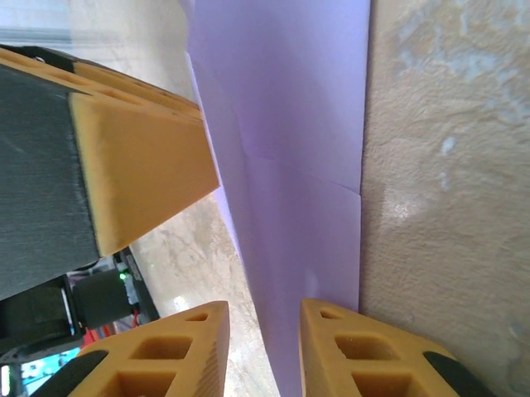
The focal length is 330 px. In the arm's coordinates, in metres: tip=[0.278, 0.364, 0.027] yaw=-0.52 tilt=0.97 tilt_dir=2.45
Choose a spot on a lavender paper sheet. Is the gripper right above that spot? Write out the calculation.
Lavender paper sheet: pixel (278, 66)
Where the gripper would land: (295, 300)
Gap right in the image: about -0.008 m
Gap up in the image: about 0.067 m
Image right, in the arm's axes = (cos(yaw), sin(yaw)) = (cos(-0.52), sin(-0.52)) = (0.868, -0.497)
Image up, in the arm's axes = (-sin(yaw), cos(yaw)) = (0.497, 0.868)
Move = gap right * image right + gap up * image up = -0.008 * (0.868, -0.497) + 0.067 * (0.497, 0.868) = (0.026, 0.062) m
Goal = tip + move = (0.278, 0.364) + (0.026, 0.062) = (0.304, 0.426) m
Distance to move = sqrt(0.026^2 + 0.062^2) = 0.067 m
Lined up (within 0.02 m)? 0.067 >= 0.02, so no
